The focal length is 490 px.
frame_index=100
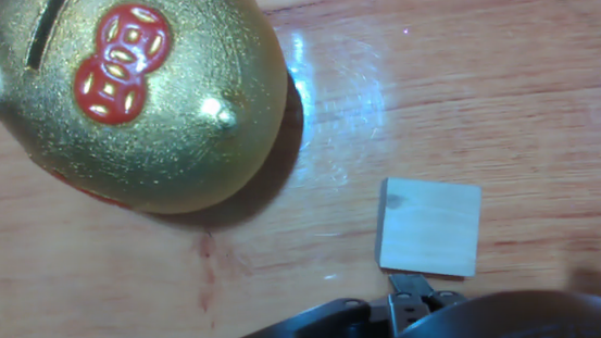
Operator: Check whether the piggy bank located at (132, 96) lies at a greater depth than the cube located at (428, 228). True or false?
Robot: False.
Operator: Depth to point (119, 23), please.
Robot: Roughly 20.2 cm.
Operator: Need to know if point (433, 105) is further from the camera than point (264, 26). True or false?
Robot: True.
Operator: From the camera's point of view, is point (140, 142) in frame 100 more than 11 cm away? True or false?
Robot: True.
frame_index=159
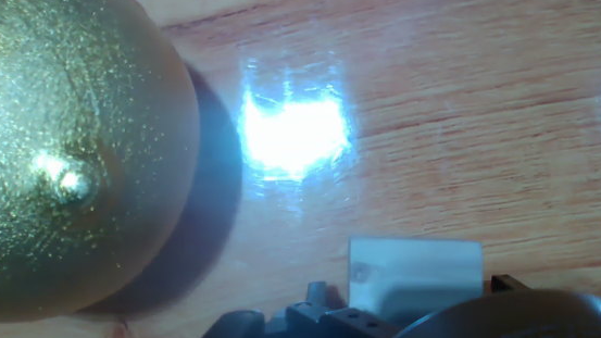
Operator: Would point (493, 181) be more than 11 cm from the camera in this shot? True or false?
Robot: True.
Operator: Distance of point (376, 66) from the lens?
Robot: Roughly 24.3 cm.
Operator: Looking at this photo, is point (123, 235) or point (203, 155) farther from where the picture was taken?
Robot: Point (203, 155).
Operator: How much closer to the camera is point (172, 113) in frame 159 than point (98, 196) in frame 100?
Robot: 6.9 cm.
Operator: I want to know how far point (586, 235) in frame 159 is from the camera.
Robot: Roughly 22.8 cm.
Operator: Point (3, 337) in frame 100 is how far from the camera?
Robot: Roughly 32.6 cm.
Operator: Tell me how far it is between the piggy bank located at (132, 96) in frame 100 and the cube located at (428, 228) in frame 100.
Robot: Roughly 16.1 cm.
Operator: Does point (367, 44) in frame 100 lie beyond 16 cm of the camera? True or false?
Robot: True.
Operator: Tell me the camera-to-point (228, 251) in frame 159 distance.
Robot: Roughly 24.0 cm.
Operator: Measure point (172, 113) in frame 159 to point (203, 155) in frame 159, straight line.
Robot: Roughly 7.7 cm.
